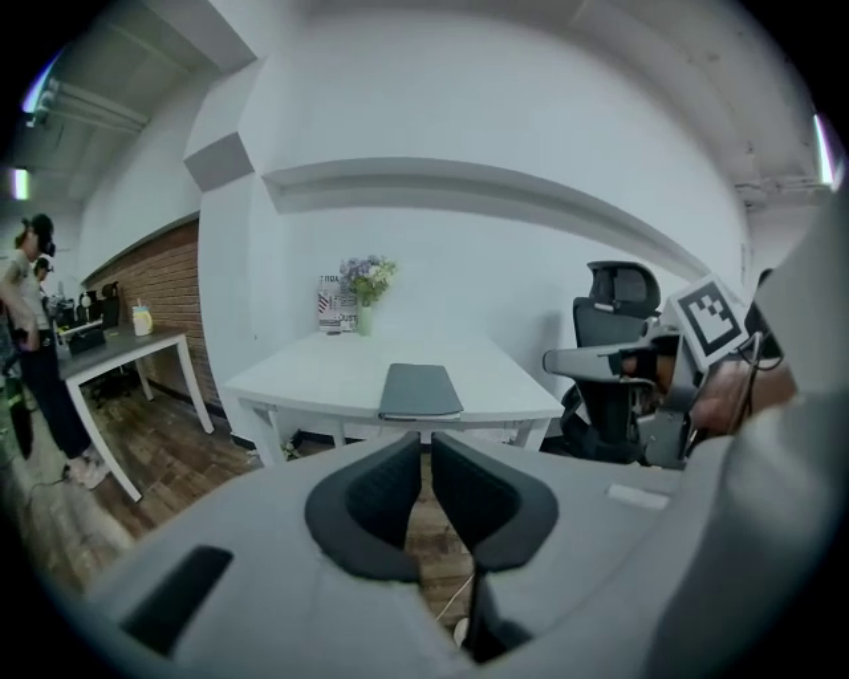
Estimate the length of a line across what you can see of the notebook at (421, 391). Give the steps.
Real size: about 15.1 cm
Endpoints: (384, 391), (454, 391)
Apparent size = 454 - 384 = 70 px
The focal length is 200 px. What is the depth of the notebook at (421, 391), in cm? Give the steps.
Distance from the camera = focal length * real size / apparent size = 200 * 15.1 / 70 = 43.1 cm
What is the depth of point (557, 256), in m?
0.87
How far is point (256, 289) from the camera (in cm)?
72.1
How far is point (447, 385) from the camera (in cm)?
45.6
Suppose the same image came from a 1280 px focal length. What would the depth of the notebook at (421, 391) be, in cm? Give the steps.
Distance from the camera = focal length * real size / apparent size = 1280 * 15.1 / 70 = 276.1 cm
